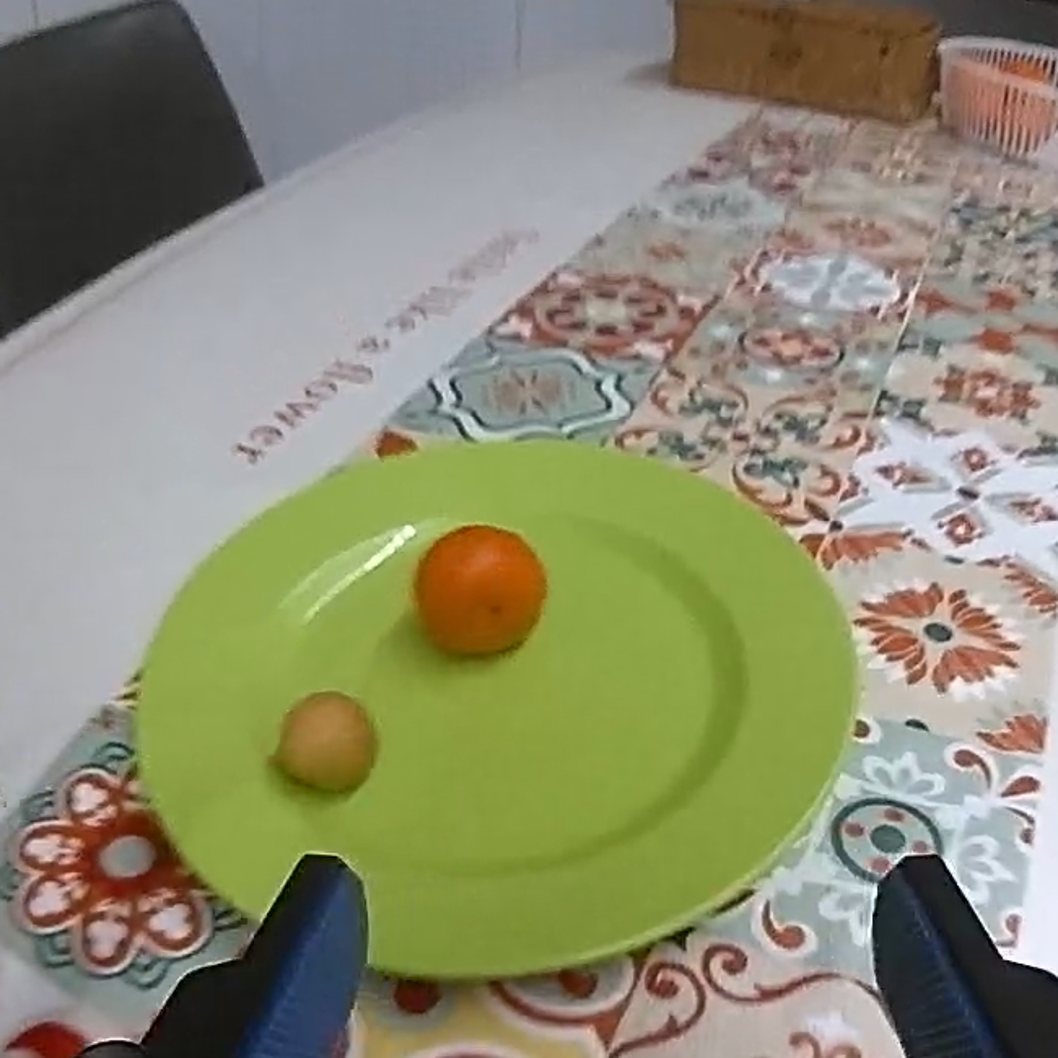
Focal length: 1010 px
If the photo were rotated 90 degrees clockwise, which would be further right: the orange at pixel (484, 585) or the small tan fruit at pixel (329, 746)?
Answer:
the orange
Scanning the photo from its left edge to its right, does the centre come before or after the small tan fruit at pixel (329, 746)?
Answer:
after
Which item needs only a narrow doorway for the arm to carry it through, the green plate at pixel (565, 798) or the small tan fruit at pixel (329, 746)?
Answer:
the small tan fruit
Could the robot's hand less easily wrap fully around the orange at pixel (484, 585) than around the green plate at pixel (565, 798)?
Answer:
no
